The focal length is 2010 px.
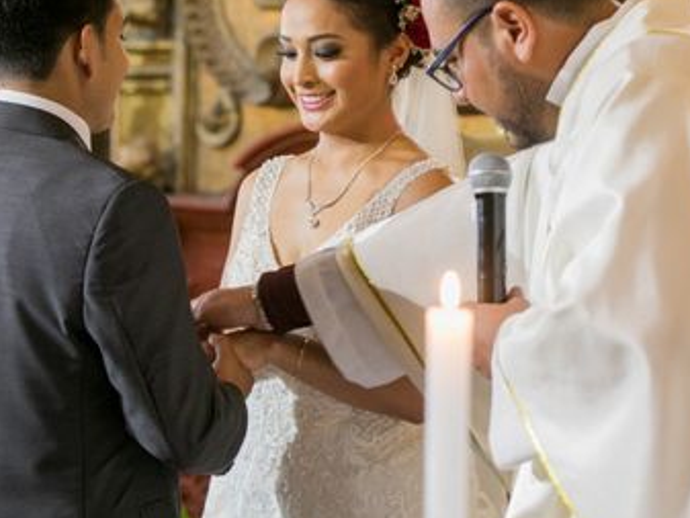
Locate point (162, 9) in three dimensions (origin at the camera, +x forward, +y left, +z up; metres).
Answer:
(6.55, 0.59, 0.82)

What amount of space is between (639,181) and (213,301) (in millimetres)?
1060

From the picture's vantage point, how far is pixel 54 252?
2.69 m

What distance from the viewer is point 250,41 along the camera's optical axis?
21.1 ft

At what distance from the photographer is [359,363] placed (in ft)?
10.2

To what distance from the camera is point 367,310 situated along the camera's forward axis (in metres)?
3.06

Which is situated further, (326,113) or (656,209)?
(326,113)

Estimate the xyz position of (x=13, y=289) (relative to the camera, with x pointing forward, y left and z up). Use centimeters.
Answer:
(272, 45, -4)

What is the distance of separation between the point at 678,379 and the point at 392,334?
89cm

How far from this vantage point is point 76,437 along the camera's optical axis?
2.76 m

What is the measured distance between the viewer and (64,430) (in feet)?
9.03

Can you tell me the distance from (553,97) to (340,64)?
98cm

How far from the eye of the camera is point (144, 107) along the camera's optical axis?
21.8 ft

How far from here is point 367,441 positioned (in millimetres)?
3449

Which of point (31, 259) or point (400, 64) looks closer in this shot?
point (31, 259)

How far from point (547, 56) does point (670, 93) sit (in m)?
0.24

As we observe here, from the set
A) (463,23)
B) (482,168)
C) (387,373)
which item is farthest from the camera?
(387,373)

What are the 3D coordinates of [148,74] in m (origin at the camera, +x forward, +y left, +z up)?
(6.61, 0.65, 0.61)

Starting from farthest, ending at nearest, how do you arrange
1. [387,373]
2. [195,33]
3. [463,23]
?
[195,33] → [387,373] → [463,23]

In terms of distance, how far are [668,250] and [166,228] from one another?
770 mm

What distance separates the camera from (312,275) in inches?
121

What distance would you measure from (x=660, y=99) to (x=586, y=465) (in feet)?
1.41
